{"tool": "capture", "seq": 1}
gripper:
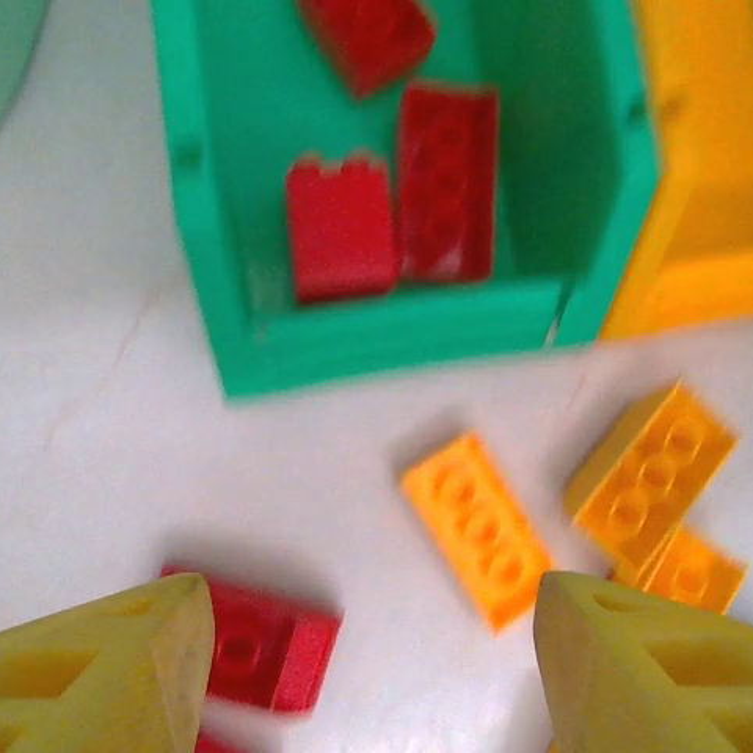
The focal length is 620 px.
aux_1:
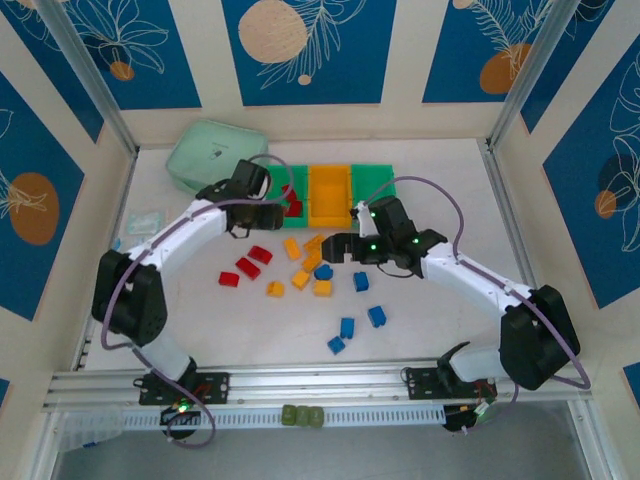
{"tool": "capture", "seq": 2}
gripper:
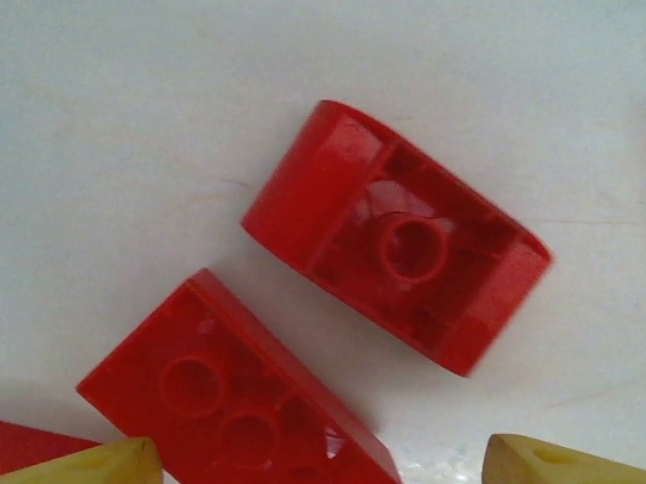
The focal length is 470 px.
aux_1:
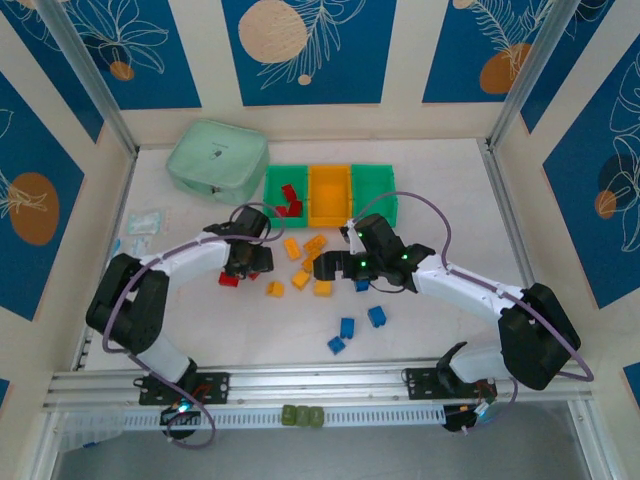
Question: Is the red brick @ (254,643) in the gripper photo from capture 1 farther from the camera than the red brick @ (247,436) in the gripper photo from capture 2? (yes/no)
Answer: yes

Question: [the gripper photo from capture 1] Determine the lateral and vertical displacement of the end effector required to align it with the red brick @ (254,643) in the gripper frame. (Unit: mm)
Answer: left by 36; down by 86

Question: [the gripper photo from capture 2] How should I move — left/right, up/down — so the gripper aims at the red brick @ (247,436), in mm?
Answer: left by 15; up by 4

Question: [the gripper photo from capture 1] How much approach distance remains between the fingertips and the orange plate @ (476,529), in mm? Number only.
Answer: 102

